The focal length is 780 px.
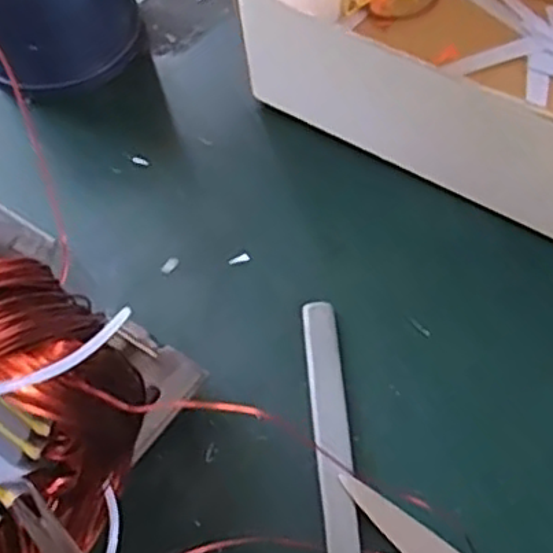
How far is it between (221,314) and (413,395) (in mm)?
100

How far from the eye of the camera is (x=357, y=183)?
1.377 ft

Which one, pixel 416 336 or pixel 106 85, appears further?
pixel 106 85

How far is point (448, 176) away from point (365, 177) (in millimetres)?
47

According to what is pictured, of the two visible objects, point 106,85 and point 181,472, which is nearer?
point 181,472

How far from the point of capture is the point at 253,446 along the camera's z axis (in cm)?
34.0

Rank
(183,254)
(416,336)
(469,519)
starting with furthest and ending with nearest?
(183,254) → (416,336) → (469,519)

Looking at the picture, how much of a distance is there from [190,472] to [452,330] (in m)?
0.134

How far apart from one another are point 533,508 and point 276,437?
0.366 feet

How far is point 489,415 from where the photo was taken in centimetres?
33.5

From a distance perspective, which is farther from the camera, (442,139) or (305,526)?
(442,139)

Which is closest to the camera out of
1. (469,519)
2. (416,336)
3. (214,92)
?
(469,519)

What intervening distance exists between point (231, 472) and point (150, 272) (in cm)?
11.5

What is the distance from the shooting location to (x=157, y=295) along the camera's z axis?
0.388 metres

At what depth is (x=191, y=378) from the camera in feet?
1.085

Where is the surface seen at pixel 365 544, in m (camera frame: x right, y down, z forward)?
(0.036, 0.107, 0.306)

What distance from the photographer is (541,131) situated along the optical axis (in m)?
0.324

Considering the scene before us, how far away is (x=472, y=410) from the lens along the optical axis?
0.337m

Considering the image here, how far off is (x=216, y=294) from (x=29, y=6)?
0.185 meters

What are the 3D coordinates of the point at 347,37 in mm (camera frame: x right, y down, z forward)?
(35, -114, 374)

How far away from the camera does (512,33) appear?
45.7 centimetres

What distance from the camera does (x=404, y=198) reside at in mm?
409

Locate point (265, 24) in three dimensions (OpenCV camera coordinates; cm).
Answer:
(-0.5, -12.9, 40.3)
